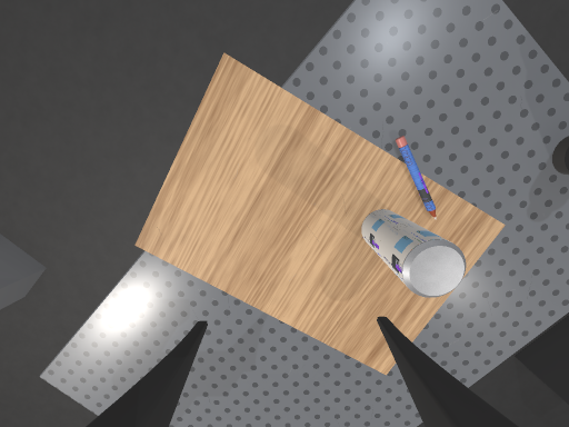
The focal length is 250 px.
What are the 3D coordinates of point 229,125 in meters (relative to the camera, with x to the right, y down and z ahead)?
(-0.069, -0.110, 0.317)

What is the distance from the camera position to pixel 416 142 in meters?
0.319

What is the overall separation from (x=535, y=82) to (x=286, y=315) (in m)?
0.430

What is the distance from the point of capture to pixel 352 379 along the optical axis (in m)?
0.396

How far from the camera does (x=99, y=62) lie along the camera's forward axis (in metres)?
1.104

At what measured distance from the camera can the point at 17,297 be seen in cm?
128.8

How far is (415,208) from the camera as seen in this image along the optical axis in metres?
0.336

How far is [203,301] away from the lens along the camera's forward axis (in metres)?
0.372

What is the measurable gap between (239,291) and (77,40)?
1.385m

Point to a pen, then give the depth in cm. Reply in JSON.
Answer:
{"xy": [416, 175], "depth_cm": 31.6}

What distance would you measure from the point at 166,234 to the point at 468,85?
426mm

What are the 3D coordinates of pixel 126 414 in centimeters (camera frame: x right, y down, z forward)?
(-5.5, 7.0, 8.9)

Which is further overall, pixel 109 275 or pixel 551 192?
pixel 109 275

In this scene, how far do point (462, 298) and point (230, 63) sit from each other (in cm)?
44.2

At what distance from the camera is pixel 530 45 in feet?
0.961

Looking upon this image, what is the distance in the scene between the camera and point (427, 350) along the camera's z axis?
0.383 metres

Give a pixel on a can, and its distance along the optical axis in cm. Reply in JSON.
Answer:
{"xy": [415, 254], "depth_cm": 21.0}

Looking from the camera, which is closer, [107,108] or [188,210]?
[188,210]

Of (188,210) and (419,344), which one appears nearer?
(188,210)
